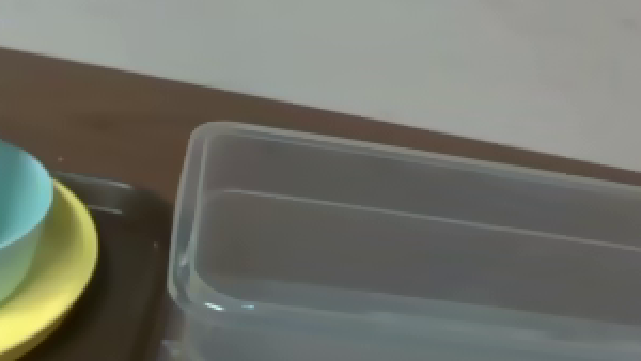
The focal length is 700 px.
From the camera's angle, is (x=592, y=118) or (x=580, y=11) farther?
(x=592, y=118)

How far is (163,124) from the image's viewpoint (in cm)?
52.8

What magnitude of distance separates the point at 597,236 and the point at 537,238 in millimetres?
31

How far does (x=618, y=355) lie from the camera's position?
23.8 centimetres

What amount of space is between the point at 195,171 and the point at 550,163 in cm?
43.2

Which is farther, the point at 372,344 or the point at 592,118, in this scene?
the point at 592,118

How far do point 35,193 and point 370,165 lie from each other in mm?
165

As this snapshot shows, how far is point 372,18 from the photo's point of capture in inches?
22.86

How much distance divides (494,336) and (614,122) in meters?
0.459

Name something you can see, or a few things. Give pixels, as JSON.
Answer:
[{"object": "clear tub", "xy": [528, 347]}]

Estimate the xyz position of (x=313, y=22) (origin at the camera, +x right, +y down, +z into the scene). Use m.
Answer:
(-0.007, -0.132, 0.582)

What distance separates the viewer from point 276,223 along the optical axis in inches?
13.60

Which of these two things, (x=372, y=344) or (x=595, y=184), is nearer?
(x=372, y=344)

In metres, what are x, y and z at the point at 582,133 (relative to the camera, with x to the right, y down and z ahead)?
(0.233, -0.042, 0.632)

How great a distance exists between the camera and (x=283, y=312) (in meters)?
0.212

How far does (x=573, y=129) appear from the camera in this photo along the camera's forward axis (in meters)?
0.631

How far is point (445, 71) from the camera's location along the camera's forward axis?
1.978 feet

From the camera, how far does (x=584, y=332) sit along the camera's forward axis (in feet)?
1.319
